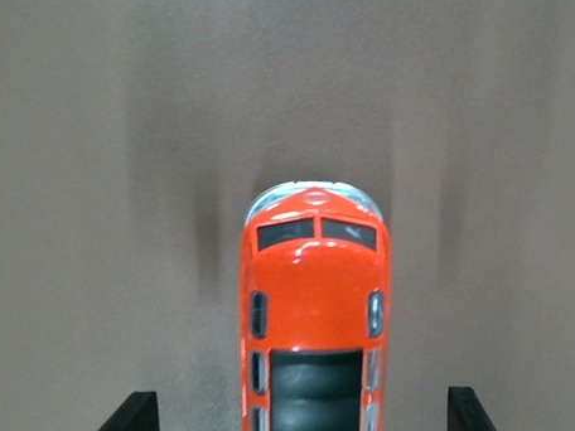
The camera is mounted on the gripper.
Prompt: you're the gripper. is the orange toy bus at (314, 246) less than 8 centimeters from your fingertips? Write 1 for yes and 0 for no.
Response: 1

